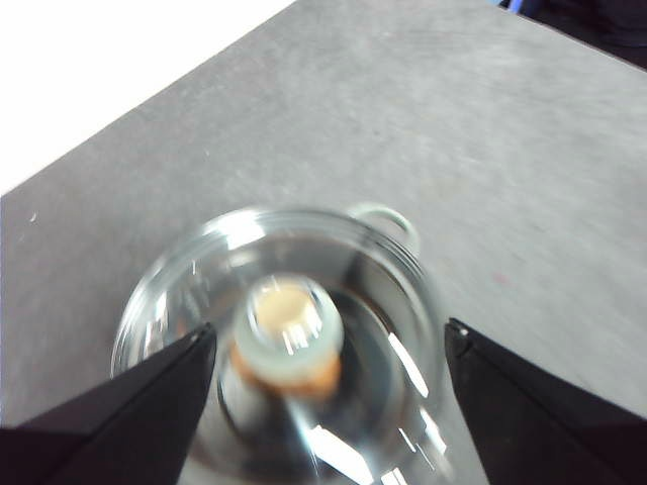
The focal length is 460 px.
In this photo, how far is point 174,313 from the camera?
35.1 centimetres

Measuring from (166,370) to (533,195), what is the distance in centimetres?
56.2

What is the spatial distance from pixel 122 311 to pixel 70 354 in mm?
62

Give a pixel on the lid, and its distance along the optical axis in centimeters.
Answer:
[202,272], 36.2 centimeters

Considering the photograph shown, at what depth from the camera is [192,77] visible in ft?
2.213

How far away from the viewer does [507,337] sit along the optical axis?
479mm

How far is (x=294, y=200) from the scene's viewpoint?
0.563 m

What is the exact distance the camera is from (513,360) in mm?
103

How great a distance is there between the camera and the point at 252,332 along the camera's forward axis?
278mm

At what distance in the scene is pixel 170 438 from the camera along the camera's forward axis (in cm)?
10.2

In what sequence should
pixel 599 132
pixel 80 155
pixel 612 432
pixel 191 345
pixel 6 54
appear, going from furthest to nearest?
pixel 599 132 → pixel 80 155 → pixel 6 54 → pixel 191 345 → pixel 612 432

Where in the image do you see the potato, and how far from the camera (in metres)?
(303, 376), 0.291 metres

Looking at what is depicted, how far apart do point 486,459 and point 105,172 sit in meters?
0.586

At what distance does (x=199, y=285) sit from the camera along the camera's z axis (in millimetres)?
363

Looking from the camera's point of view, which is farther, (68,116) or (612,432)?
(68,116)

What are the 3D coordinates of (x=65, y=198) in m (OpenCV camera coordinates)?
(-0.320, -0.054, 0.557)

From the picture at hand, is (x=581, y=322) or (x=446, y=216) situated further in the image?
(x=446, y=216)

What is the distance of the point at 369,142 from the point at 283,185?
0.134m

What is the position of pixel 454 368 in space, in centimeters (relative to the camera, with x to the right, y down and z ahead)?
(3.3, 3.4, 12.4)
